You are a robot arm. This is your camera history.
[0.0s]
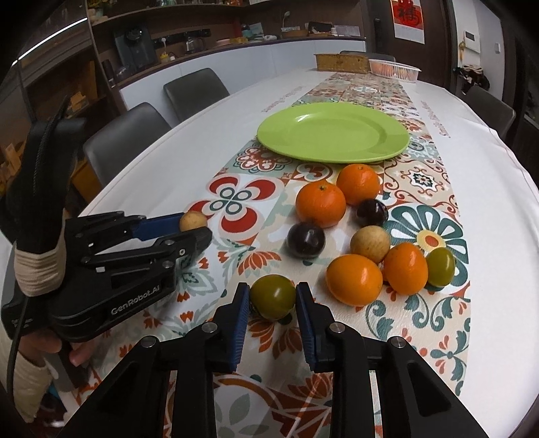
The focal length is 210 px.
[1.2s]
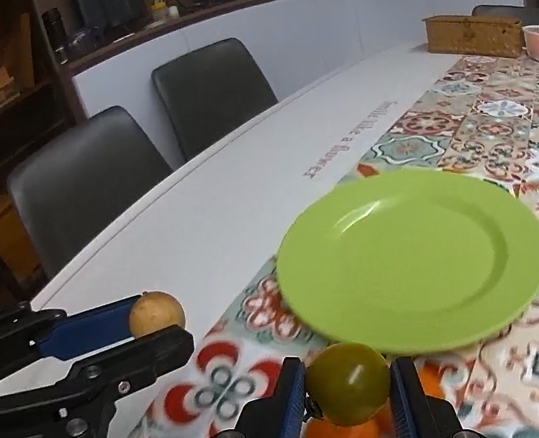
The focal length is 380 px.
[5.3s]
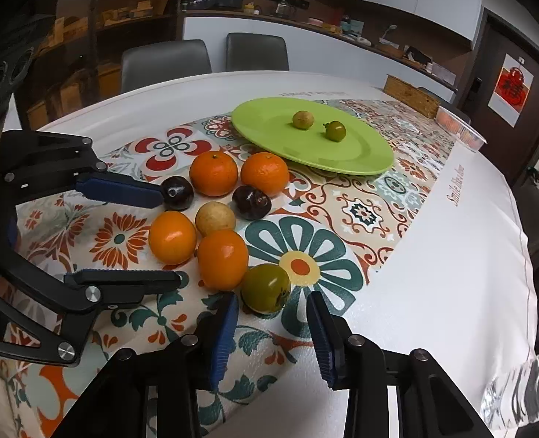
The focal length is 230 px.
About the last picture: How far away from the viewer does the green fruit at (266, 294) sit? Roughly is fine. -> ~11 cm
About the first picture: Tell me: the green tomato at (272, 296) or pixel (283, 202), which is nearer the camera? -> The green tomato at (272, 296)
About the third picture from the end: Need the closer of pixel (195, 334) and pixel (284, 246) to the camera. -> Pixel (195, 334)
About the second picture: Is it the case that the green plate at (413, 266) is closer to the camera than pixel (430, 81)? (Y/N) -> Y
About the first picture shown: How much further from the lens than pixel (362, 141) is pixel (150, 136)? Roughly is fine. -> ~44 cm
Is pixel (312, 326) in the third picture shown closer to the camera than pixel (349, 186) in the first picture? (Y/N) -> Y
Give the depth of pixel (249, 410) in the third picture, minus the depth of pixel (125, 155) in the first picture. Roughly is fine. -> -54 cm
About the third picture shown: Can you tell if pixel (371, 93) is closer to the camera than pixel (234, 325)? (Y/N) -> N
